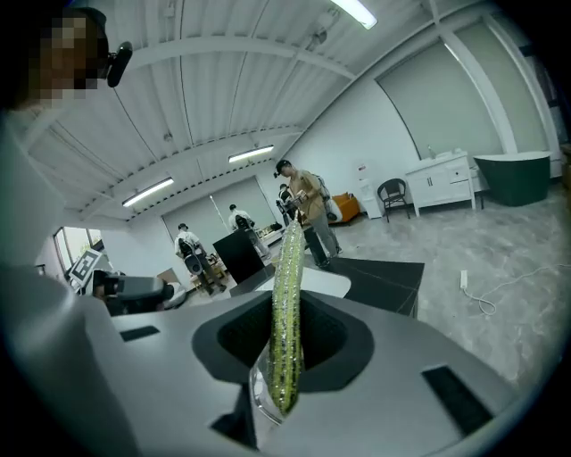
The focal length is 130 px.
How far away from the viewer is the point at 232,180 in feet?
14.75

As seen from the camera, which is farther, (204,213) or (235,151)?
(204,213)

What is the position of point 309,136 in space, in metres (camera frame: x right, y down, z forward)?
(0.681, -2.545, 3.405)

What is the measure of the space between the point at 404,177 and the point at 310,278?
2.92m

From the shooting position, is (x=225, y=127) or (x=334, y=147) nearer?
(x=225, y=127)

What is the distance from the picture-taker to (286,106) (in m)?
2.28

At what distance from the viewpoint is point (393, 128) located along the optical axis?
1.78m

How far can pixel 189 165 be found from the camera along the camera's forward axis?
2719 mm

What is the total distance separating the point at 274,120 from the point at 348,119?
5.531 feet

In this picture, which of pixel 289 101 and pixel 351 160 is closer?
pixel 289 101

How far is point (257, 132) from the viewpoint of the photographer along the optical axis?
9.116 feet

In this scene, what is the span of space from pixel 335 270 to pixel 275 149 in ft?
15.35

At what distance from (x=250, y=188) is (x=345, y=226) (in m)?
3.63

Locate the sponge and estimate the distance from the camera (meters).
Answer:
(287,295), 0.089 meters

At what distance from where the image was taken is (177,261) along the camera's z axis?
11.680 ft

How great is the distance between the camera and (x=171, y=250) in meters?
3.53

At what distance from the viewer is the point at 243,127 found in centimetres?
240.7

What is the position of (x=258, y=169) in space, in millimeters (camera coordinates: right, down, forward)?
(-1047, -2145, 4890)
